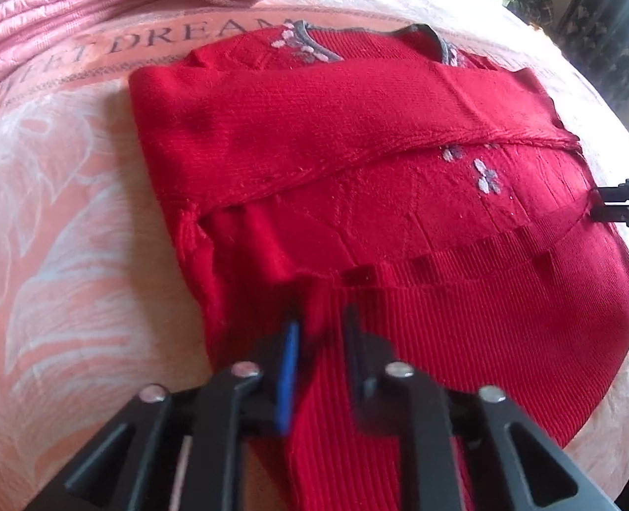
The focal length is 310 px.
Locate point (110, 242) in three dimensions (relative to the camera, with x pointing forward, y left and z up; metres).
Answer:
(0.136, 0.109, 0.005)

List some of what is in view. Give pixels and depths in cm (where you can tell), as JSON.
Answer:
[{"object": "red knitted sweater", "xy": [369, 192], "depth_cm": 16.9}, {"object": "pink blanket", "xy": [47, 221]}]

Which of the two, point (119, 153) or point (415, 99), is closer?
point (119, 153)

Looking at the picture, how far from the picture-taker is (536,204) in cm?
19.8

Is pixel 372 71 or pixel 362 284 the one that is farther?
pixel 372 71

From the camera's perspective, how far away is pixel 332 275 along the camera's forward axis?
14.4cm

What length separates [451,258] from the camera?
0.522 ft

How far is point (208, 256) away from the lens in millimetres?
131

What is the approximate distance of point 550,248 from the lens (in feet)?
0.566

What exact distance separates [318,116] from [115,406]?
0.643 ft

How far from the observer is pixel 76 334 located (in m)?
0.112

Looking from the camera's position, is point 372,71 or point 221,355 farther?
point 372,71

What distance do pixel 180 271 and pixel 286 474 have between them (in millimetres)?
105

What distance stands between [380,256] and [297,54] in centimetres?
19.4

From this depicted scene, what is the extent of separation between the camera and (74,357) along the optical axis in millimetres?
107

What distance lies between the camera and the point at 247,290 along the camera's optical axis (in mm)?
133

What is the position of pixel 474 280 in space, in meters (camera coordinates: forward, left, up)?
(0.153, -0.090, -0.015)

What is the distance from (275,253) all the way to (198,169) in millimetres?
60
